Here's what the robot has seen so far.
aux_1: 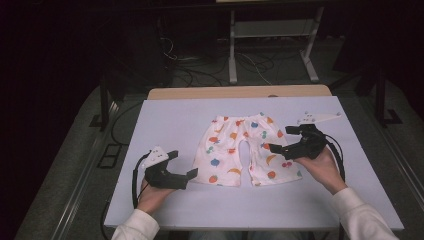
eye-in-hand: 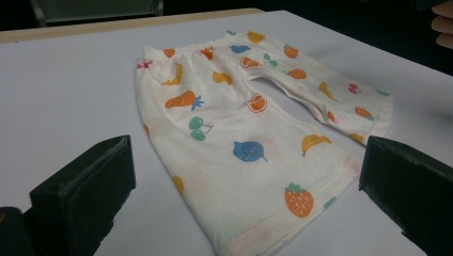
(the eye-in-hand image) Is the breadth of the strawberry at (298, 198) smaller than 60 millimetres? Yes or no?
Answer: yes
